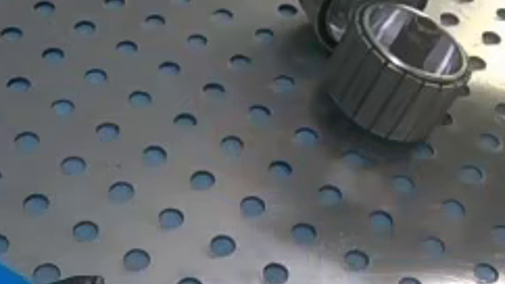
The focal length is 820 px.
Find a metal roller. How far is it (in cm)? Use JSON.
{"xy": [395, 78], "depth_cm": 21.1}
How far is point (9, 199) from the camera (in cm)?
20.1
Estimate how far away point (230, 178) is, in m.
0.213
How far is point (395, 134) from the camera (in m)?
0.225
